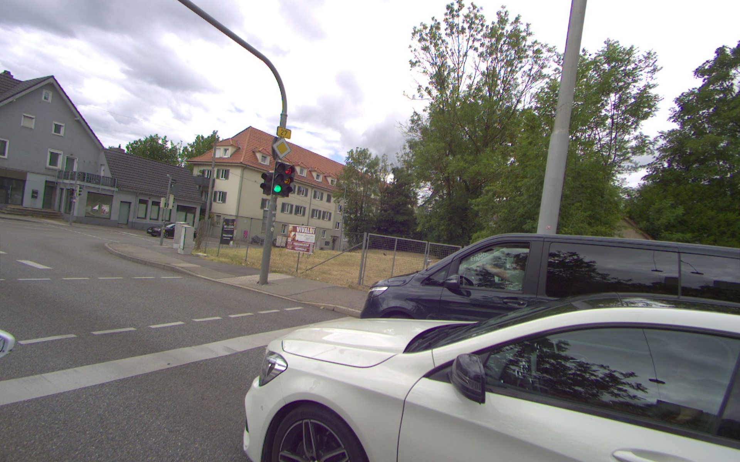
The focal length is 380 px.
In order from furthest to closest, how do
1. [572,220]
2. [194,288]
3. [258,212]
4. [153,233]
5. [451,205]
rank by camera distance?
[258,212]
[153,233]
[451,205]
[572,220]
[194,288]

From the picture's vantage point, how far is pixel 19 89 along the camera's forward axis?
1291 inches

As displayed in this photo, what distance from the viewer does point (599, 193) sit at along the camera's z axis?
1088 cm

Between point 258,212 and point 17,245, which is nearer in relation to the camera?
point 17,245

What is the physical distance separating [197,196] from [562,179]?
42156mm

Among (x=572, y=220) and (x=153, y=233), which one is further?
(x=153, y=233)

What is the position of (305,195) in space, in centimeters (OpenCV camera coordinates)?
(-1014, -670, 5811)

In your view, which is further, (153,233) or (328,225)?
(328,225)

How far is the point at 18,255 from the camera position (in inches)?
421

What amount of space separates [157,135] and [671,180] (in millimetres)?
52563

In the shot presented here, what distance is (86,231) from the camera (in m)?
28.0

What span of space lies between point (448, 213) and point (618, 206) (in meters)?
15.2

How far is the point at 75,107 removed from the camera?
34975 mm

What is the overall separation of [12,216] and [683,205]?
149 feet

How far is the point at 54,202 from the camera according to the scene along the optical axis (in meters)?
35.7

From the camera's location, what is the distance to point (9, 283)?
694 cm

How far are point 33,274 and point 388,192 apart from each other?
127 feet

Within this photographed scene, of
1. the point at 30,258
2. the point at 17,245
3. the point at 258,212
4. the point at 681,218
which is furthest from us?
the point at 258,212

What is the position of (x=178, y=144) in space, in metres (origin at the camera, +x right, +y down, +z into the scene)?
(-29.87, -14.41, 58.70)

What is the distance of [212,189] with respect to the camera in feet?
163

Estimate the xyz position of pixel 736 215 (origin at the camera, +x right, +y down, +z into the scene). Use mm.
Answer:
(17722, -1233, 18482)

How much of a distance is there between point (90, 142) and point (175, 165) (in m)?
12.5

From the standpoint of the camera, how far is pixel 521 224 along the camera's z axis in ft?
34.9
